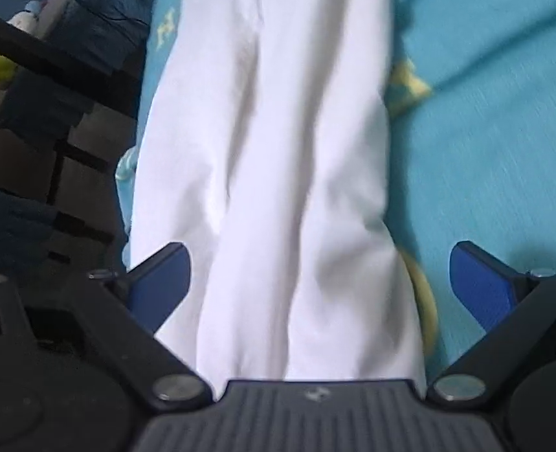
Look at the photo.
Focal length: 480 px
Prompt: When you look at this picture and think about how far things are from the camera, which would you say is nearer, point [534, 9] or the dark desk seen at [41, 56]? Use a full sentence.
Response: Between point [534, 9] and the dark desk seen at [41, 56], the one closer to the camera is point [534, 9].

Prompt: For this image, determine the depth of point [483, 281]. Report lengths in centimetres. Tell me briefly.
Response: From the lens, point [483, 281] is about 11.2 centimetres away.

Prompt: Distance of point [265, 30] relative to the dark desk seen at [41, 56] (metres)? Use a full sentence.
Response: Going straight from the dark desk seen at [41, 56] to point [265, 30] covers 0.679 metres.

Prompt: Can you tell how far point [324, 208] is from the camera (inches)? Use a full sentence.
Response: From where the picture was taken, point [324, 208] is about 8.6 inches away.

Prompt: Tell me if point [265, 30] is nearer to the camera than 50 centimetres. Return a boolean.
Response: True

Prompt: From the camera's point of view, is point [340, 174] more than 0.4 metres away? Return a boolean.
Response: False

